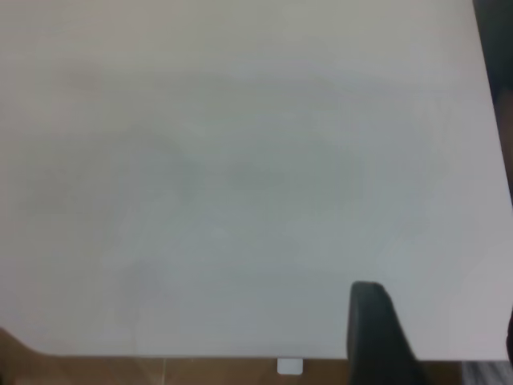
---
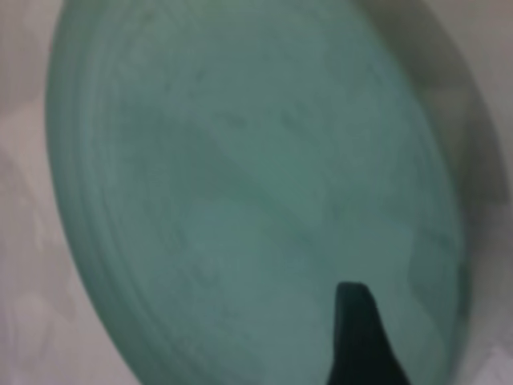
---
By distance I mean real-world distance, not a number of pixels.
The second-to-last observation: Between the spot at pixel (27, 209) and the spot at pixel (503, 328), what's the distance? Looks like 16.4 in.
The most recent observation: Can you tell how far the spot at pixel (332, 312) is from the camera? 7.0 in or so.
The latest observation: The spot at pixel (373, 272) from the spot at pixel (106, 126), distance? Approximately 5.4 in.
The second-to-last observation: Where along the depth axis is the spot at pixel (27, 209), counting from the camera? The spot at pixel (27, 209) sits about 16.9 in away.
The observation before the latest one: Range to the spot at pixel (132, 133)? 18.1 in.
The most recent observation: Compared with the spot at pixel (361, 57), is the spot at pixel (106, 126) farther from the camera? yes
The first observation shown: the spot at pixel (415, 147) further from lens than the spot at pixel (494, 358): yes
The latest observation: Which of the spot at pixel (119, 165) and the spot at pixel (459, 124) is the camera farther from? The spot at pixel (119, 165) is farther.
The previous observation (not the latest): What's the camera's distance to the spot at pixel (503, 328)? The depth is 16.1 in.
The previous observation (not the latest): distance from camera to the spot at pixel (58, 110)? I'd say 18.3 in.
